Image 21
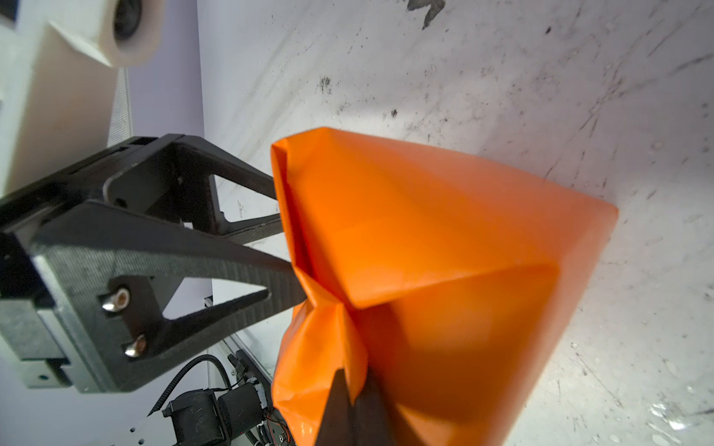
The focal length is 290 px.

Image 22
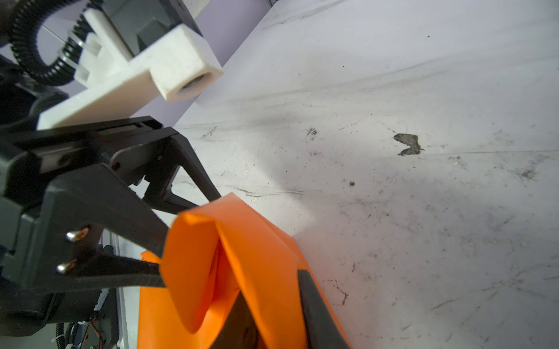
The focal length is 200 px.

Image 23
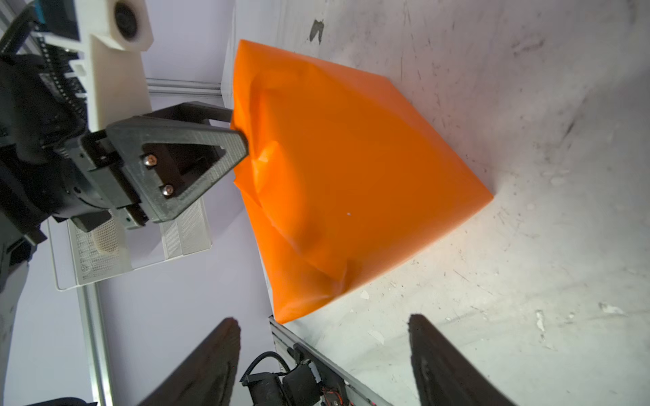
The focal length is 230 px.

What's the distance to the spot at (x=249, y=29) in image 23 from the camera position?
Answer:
45.6 cm
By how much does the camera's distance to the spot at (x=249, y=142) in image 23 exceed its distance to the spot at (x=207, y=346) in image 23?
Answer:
4.7 cm
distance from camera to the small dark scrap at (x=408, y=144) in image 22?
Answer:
21.8 cm
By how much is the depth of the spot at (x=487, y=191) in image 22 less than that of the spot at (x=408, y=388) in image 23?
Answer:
7.7 cm
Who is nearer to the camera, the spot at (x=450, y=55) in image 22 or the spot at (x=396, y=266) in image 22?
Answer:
The spot at (x=396, y=266) in image 22
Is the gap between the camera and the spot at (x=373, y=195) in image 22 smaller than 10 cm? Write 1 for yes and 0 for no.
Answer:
0
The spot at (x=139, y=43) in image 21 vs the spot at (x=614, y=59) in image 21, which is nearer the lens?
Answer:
The spot at (x=139, y=43) in image 21
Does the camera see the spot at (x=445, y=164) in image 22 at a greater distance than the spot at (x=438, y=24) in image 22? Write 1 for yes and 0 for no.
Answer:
0
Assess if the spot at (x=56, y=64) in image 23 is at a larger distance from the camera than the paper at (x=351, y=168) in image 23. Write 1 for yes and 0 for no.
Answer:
1
